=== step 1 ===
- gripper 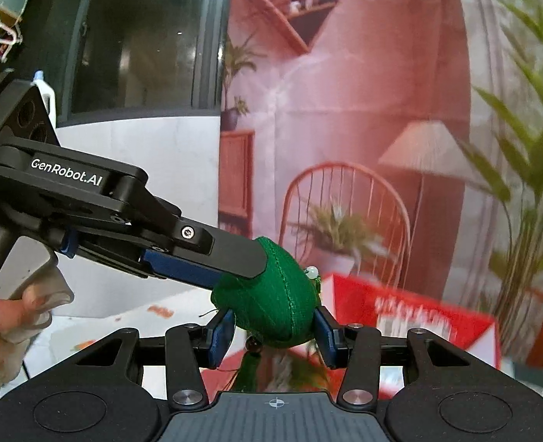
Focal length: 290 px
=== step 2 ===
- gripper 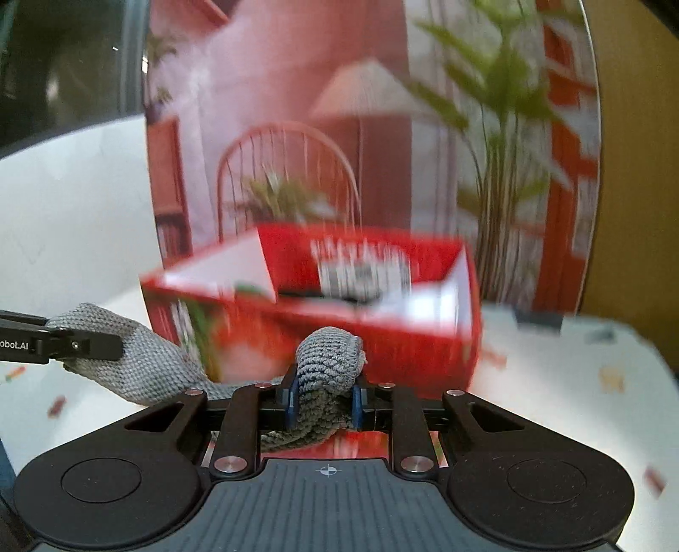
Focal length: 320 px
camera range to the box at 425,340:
18.5 cm
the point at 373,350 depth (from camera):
20.2 cm
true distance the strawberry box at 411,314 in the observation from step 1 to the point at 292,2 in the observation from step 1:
94.9 cm
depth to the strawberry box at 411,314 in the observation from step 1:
41.1 cm
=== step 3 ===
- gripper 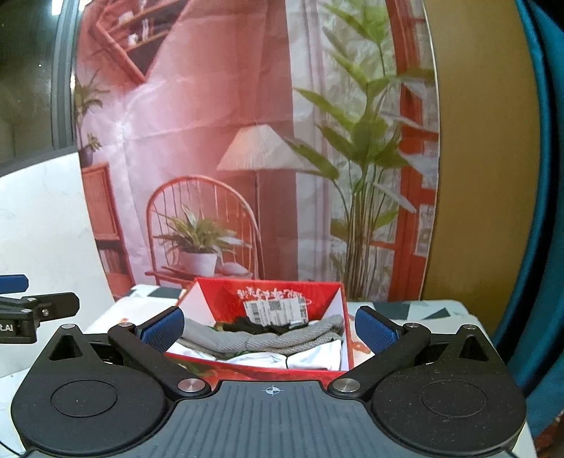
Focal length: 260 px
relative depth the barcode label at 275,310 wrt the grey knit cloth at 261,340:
15.5 cm
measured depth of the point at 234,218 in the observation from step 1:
107.0 cm
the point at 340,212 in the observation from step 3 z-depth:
69.0 cm
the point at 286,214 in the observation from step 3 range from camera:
73.0 cm
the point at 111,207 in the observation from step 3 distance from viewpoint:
85.4 cm
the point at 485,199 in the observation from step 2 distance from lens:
53.5 cm
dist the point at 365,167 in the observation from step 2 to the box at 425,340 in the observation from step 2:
52.3 cm
